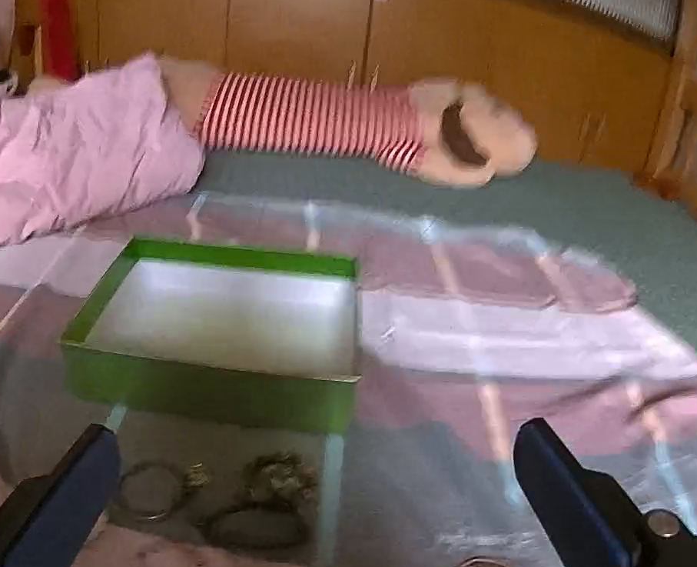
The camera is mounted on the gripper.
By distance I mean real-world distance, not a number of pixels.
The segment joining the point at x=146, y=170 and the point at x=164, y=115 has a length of one hundred twenty-one millimetres.
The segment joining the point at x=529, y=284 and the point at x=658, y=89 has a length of one thousand one hundred eighty-five millimetres.
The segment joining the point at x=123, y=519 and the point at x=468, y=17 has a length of one thousand three hundred fifty-one millimetres.
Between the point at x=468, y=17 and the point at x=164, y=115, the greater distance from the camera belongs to the point at x=468, y=17.
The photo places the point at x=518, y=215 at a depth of nine hundred thirty-one millimetres.
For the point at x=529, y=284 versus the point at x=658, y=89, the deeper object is the point at x=658, y=89.
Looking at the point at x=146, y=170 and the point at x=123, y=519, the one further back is the point at x=146, y=170.
